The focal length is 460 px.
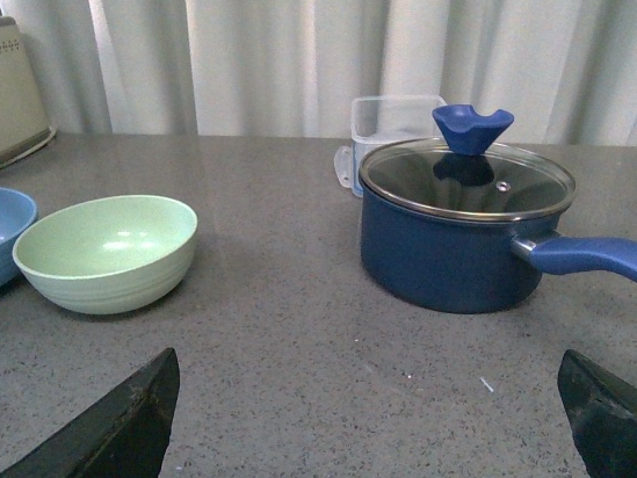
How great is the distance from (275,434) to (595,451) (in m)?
0.205

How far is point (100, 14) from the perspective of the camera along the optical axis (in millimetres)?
707

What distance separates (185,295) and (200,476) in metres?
0.170

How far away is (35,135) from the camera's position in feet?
2.378

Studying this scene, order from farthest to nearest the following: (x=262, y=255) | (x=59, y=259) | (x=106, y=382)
(x=262, y=255) → (x=59, y=259) → (x=106, y=382)

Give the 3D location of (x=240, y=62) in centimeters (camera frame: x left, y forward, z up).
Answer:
(12.2, 73.5, 27.7)

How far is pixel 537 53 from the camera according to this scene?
0.682 metres

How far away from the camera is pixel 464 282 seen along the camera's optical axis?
1.114ft

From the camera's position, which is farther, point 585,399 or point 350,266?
point 350,266

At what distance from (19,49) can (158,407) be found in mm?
791

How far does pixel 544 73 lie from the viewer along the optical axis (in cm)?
69.5

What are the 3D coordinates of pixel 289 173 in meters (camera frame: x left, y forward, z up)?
(0.039, 0.631, 0.088)

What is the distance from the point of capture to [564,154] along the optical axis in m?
0.696

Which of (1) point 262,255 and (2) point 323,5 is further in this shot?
(2) point 323,5

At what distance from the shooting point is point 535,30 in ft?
2.188

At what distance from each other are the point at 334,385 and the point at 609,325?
0.720 ft

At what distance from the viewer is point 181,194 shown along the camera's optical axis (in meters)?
0.575

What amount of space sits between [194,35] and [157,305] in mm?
501

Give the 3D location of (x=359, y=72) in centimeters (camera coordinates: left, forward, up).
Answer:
(-6.3, 72.1, 25.6)

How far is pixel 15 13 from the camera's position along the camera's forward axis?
2.320ft

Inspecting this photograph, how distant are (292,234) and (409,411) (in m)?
0.243

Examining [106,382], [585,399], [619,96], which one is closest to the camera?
[585,399]

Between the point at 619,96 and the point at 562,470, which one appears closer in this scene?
the point at 562,470
